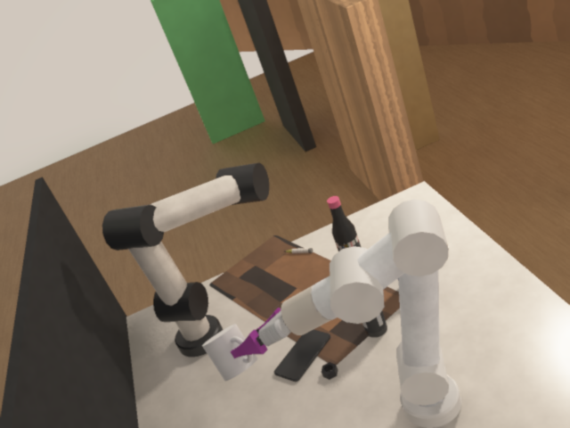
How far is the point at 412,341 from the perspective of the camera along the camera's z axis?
3.791ft

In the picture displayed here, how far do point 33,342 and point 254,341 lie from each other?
1.224 feet

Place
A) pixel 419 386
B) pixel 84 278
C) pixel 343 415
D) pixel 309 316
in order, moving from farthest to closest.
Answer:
1. pixel 84 278
2. pixel 343 415
3. pixel 419 386
4. pixel 309 316

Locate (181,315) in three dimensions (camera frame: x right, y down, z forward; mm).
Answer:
(-251, 245, 1568)

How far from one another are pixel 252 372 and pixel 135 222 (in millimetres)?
446

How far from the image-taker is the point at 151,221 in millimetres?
1449

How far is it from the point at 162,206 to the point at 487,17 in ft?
13.179

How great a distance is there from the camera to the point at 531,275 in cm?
149.0

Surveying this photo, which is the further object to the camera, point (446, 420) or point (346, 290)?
point (446, 420)

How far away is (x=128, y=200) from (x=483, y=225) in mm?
2604

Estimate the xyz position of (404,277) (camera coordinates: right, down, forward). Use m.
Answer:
(0.201, 0.107, 1.085)

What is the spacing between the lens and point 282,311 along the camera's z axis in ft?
3.719

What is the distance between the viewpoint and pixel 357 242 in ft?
5.373

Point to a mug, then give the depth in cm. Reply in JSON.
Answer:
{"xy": [223, 354], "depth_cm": 120.0}

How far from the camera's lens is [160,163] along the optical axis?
5.045m

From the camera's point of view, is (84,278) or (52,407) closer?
(52,407)

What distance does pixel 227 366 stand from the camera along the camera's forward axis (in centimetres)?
120.1

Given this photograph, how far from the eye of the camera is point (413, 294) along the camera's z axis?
3.585ft

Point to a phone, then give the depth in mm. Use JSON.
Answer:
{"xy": [302, 355], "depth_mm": 1502}
